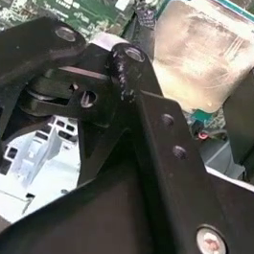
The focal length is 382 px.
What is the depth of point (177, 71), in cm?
14.9
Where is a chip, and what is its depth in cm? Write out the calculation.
Pixel: (214, 40)
Endpoints: (155, 23), (242, 76)
Apparent span = sqrt((242 - 155)^2 + (76 - 23)^2) = 102 px
Actual span ≈ 4.0 cm
Distance from the camera = focal length * actual span / apparent span = 382 * 4.0 / 102 = 15.0 cm
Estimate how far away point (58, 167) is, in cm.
26.7
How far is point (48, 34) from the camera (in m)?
0.100
